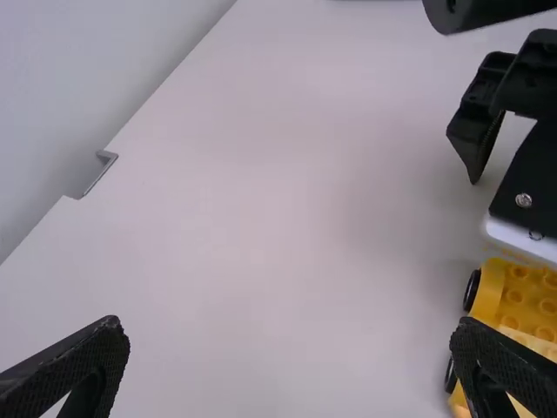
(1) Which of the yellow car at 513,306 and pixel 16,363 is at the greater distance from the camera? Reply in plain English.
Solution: Depth comparison of the yellow car at 513,306 and pixel 16,363: the farther is pixel 16,363.
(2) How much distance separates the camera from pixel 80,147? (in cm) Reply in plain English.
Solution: From the lens, pixel 80,147 is about 39.3 cm away.
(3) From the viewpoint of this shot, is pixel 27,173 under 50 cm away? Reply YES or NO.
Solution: YES
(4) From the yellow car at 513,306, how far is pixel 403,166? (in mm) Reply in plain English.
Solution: Between the yellow car at 513,306 and pixel 403,166, the distance is 136 mm.
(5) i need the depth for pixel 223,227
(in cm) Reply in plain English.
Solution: The distance between the lens and pixel 223,227 is 29.3 cm.
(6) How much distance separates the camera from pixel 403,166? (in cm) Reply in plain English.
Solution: Pixel 403,166 sits 28.7 cm from the camera.
